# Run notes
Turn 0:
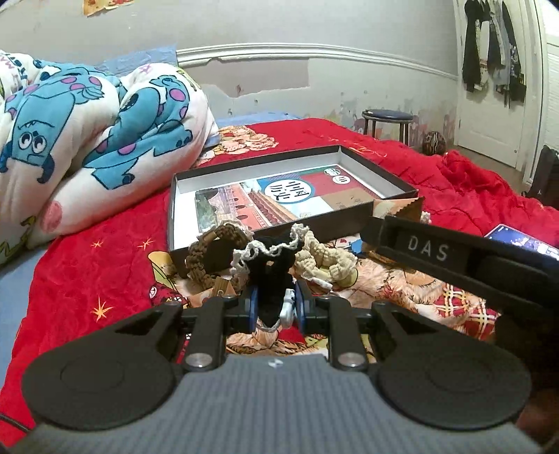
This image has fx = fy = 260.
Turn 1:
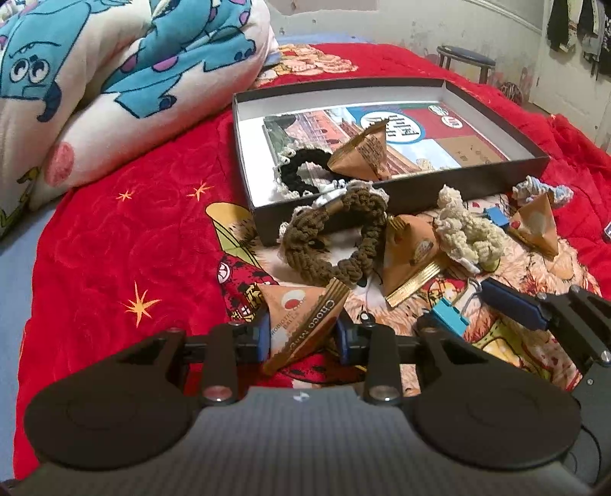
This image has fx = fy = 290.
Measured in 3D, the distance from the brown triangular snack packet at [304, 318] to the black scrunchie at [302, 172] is 0.153m.
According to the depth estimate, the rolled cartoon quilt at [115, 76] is 0.273m from the camera.
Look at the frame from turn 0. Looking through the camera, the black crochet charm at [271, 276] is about 0.133m away.
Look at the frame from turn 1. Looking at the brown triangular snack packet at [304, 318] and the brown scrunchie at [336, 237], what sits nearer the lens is the brown triangular snack packet.
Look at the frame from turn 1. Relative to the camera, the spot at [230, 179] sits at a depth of 0.261m.
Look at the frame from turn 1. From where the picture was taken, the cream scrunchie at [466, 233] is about 0.184m away.
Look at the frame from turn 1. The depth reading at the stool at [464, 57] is 0.927m.
